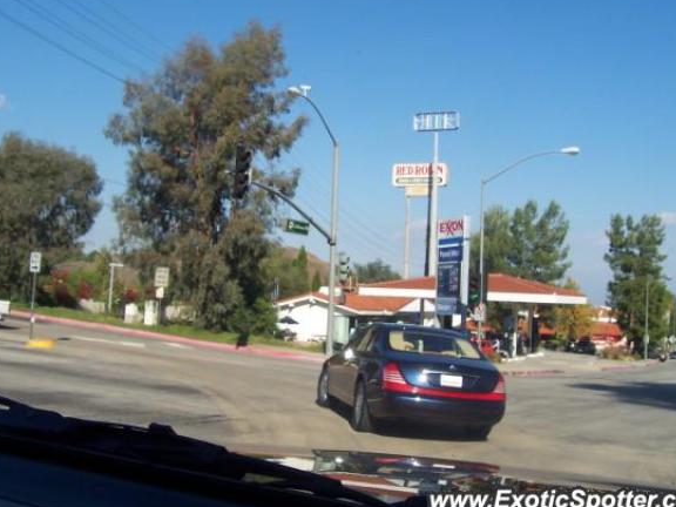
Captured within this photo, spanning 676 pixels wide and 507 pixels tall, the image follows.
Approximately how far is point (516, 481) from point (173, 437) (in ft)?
4.81

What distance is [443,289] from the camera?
35929mm

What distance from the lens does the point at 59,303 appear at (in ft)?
197

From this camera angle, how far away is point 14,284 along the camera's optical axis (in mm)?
53330

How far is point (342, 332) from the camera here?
55823 millimetres

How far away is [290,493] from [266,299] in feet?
140

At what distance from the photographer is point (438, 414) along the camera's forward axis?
10727 mm

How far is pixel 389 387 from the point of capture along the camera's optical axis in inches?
426

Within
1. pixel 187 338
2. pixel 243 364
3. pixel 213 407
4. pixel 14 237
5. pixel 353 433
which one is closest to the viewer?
pixel 353 433

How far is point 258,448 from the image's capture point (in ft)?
16.1

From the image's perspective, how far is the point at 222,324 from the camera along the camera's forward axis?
142ft

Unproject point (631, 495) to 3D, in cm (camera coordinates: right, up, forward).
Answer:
(101, -84, 295)

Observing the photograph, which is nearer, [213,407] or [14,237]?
[213,407]

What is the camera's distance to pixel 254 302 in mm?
44546

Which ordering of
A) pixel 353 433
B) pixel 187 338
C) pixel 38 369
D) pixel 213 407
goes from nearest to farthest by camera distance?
pixel 353 433
pixel 213 407
pixel 38 369
pixel 187 338

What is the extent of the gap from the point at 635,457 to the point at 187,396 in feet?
24.8

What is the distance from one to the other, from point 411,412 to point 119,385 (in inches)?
282

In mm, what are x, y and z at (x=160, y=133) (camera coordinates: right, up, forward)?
(-8827, 5974, 42600)

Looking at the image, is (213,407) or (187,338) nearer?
(213,407)

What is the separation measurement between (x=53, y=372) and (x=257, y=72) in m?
29.0

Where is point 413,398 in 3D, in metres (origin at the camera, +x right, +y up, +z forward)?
(0.95, -1.82, 10.73)

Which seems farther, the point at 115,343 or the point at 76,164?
the point at 76,164

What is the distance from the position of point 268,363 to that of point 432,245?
1278 inches
